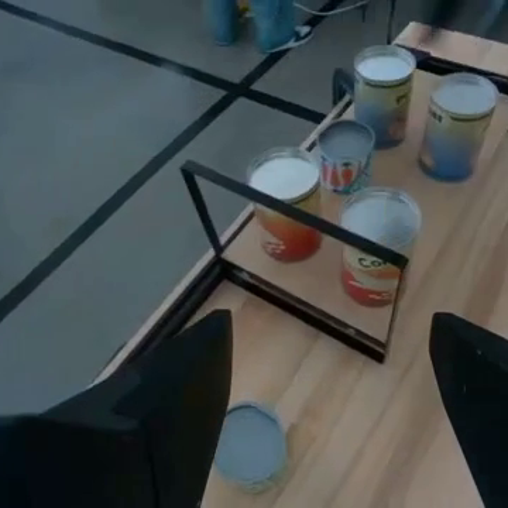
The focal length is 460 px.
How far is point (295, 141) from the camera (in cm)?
192.9
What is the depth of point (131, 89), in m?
2.25
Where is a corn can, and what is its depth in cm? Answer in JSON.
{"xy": [385, 62], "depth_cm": 50.8}
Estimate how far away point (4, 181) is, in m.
1.92
